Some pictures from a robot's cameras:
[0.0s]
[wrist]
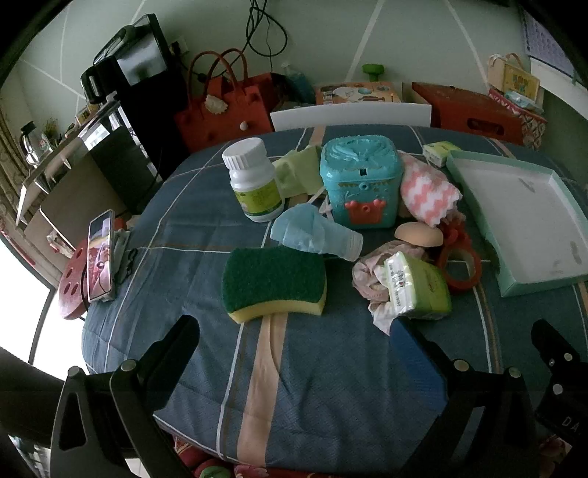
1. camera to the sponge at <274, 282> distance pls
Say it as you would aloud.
twenty centimetres
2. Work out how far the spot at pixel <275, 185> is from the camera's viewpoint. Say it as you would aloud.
twenty-six centimetres
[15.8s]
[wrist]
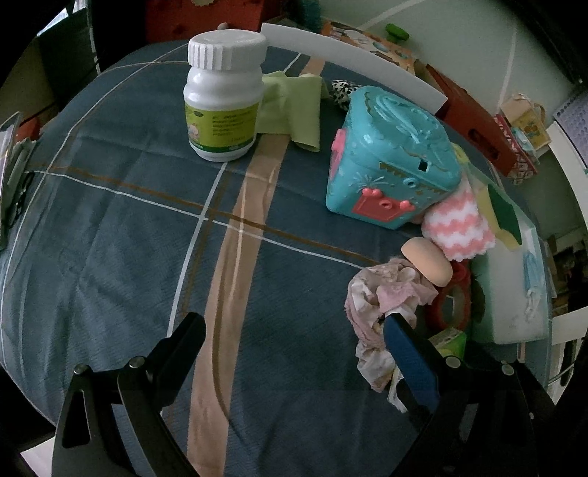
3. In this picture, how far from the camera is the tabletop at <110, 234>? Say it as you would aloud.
twelve centimetres
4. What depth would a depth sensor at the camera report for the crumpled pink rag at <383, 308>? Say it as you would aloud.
thirteen centimetres
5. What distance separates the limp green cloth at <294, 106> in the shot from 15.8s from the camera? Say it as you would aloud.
seventeen centimetres
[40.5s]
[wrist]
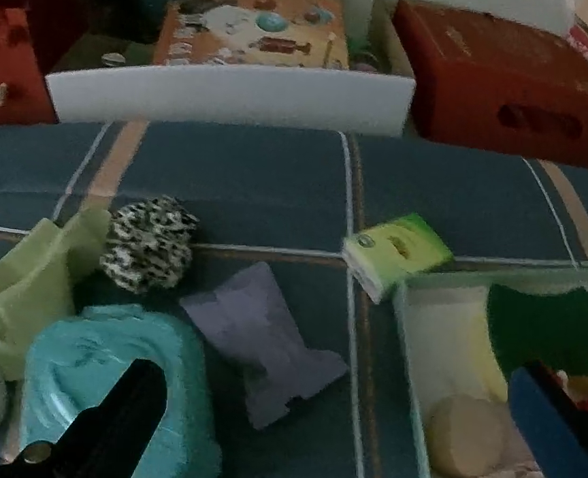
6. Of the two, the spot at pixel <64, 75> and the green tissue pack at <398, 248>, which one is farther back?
the spot at pixel <64, 75>
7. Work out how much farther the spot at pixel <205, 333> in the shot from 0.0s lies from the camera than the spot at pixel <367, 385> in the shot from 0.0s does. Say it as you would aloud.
six centimetres
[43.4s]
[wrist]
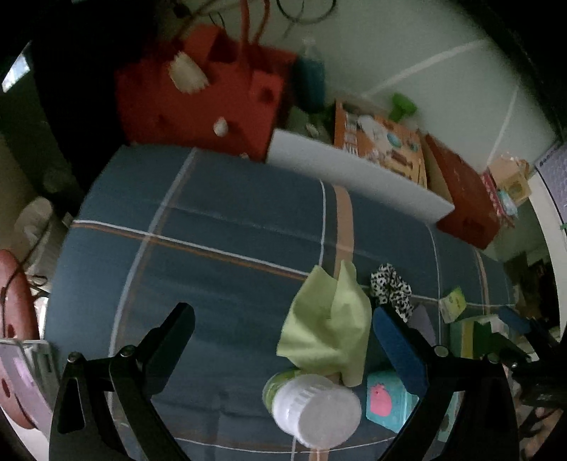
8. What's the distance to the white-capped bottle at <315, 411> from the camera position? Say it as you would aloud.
ten centimetres
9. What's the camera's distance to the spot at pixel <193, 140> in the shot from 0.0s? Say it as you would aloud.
fifty-seven centimetres
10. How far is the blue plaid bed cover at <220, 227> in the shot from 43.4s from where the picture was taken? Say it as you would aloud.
twenty-four centimetres
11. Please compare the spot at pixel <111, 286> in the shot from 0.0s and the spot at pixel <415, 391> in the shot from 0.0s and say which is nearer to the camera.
the spot at pixel <415, 391> in the shot from 0.0s
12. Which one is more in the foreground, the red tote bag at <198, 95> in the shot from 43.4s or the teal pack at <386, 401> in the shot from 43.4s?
the teal pack
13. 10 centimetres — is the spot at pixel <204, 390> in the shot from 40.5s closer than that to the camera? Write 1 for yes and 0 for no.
0
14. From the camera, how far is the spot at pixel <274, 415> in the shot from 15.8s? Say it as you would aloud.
eleven centimetres
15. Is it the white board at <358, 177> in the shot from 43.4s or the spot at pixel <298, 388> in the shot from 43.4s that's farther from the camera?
the white board at <358, 177> in the shot from 43.4s
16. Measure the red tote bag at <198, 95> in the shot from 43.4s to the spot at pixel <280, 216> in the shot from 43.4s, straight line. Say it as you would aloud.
twenty-two centimetres
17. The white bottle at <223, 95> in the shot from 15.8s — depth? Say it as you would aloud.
eleven centimetres
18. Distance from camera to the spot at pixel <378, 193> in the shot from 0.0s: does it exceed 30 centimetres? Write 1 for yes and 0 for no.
0
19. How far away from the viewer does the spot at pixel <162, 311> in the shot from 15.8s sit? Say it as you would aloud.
twelve centimetres
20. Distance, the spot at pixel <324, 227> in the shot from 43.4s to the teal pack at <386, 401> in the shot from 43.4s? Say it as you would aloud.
twenty-two centimetres
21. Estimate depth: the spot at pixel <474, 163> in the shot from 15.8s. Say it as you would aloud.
twenty-nine centimetres
